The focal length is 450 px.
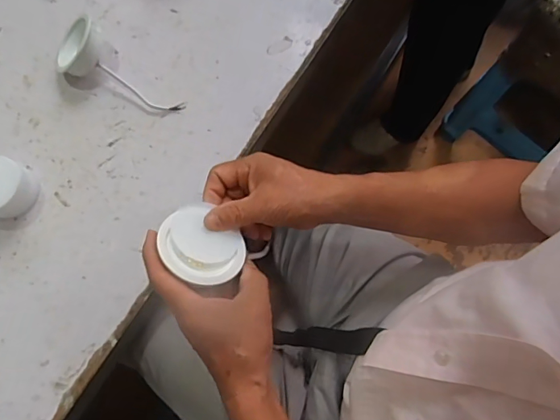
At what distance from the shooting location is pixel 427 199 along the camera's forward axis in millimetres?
405

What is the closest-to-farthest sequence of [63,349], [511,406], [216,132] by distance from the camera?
1. [511,406]
2. [63,349]
3. [216,132]

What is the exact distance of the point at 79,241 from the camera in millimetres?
483

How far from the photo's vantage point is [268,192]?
38.0 cm

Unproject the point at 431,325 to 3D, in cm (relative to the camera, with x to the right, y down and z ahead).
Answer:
(11.1, 8.4, 32.1)

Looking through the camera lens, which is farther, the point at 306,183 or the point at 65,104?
the point at 65,104

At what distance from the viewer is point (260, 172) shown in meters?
0.39

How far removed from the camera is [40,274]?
1.555 feet

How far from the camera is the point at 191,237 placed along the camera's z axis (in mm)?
370

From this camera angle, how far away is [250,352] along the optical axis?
33.3cm

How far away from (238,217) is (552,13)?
83.2 centimetres

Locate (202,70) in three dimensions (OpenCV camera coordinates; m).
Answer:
(-0.092, -0.166, 0.547)

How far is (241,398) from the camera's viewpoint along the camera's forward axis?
1.080 ft

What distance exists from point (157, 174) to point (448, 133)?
3.335 feet

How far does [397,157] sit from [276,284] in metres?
0.73

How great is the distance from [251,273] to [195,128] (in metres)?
0.23

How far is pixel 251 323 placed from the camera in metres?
0.34

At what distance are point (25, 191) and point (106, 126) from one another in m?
0.11

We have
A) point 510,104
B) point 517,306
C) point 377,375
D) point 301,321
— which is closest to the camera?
point 517,306

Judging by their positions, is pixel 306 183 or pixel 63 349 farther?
pixel 63 349

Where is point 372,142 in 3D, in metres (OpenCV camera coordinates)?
(0.269, -0.196, 1.310)

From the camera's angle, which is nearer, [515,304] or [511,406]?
[511,406]

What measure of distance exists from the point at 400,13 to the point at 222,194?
1.03 meters
